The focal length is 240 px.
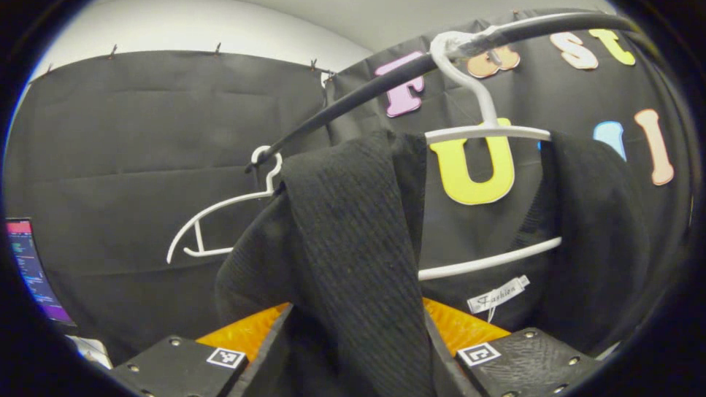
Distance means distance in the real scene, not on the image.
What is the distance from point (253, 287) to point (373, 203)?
0.102 meters

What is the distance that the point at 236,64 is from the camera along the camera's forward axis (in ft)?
3.337

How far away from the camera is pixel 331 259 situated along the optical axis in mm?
97

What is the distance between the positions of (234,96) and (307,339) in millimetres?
1258

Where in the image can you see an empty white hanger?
(218, 212)

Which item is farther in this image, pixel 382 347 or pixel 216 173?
pixel 216 173

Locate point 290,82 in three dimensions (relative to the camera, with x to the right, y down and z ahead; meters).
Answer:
(-0.392, -0.827, 1.270)

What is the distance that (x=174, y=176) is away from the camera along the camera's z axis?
730 millimetres

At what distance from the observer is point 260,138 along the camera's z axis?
1044mm

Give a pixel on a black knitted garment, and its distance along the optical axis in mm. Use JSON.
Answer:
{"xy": [350, 234], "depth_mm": 100}

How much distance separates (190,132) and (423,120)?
104.7cm

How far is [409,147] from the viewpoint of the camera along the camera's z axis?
126 millimetres

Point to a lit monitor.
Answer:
[32, 271]

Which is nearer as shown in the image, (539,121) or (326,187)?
(326,187)

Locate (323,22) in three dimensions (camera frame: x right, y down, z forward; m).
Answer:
(-0.377, -2.574, 2.169)

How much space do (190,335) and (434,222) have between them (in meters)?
1.107

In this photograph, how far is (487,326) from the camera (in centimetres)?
8.0

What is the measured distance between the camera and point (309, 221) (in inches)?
4.07

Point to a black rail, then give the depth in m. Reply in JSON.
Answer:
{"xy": [350, 103], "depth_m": 0.243}

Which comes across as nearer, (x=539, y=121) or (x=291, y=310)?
(x=291, y=310)

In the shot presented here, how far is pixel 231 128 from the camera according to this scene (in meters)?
0.948
